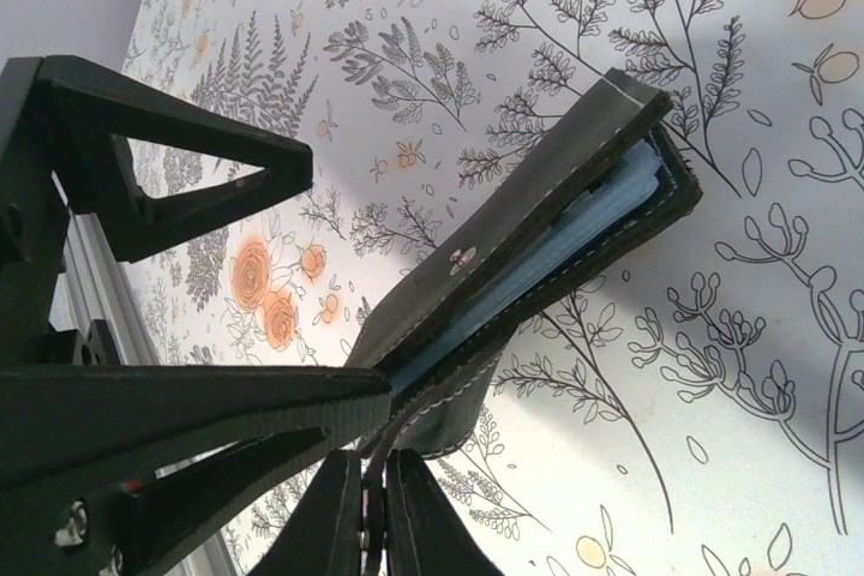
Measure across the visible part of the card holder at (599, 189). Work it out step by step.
Real size ≈ 7.6 cm
Opposite edges: (393, 400), (662, 127)
Size in pixels = sqrt((662 - 393)^2 + (400 - 127)^2) = 383 px
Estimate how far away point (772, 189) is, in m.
0.12
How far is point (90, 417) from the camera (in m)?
0.08
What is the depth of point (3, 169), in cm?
11.3
